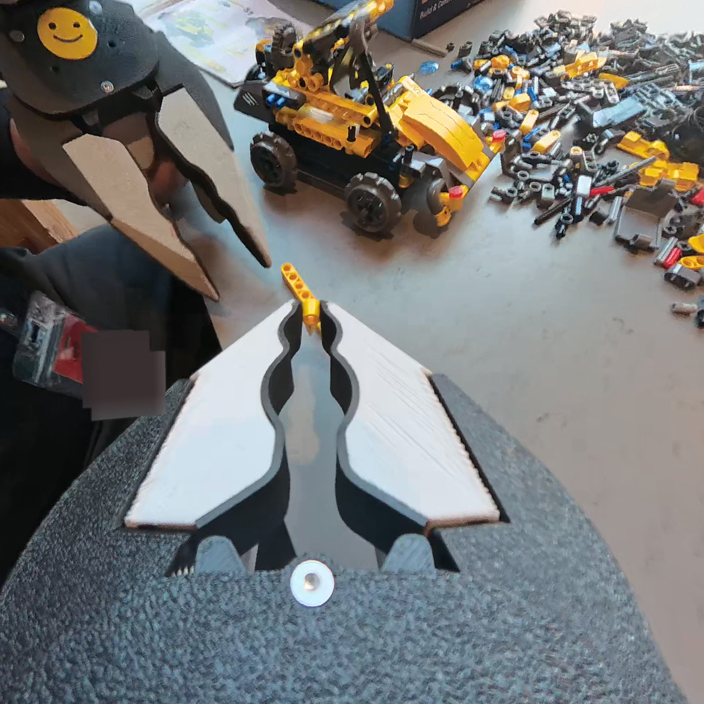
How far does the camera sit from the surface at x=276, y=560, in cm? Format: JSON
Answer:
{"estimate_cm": 17.1}
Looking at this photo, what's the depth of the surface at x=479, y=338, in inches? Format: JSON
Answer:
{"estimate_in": 8.6}
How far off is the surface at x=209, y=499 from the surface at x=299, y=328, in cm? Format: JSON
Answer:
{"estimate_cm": 7.7}
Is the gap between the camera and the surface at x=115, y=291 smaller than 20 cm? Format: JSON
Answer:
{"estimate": false}
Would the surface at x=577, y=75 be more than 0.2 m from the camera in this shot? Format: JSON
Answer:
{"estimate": true}
